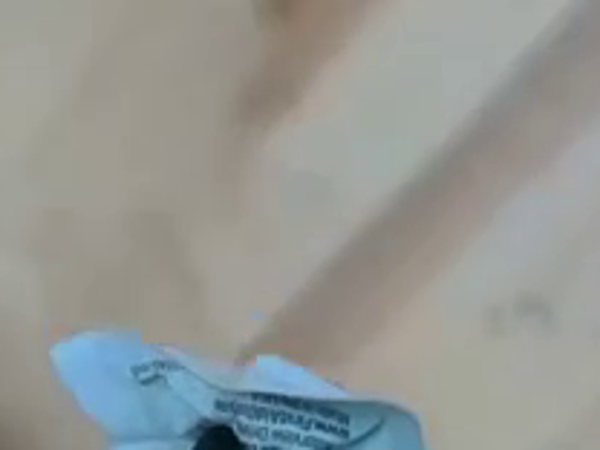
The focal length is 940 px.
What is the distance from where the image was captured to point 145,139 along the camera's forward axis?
0.715 feet

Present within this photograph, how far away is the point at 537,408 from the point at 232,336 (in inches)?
3.63

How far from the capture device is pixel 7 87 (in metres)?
0.207

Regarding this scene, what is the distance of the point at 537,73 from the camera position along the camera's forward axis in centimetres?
23.1

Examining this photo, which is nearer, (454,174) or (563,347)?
(454,174)

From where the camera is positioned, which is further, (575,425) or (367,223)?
(575,425)

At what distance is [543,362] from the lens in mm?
266

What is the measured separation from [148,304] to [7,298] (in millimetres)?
36

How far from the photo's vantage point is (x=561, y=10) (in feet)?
0.739

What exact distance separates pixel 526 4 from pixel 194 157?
0.082m

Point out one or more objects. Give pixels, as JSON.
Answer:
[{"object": "crumpled white printed sachet", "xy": [237, 416]}]

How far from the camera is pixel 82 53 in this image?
0.207 metres

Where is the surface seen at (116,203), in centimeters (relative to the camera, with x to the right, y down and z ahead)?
(-4.5, -0.5, 22.3)

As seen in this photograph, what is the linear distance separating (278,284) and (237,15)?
69 mm

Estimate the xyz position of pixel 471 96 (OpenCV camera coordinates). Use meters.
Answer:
(0.039, -0.030, 0.230)

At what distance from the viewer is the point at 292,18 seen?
8.41 inches

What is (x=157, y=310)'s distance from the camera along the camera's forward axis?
9.31 inches
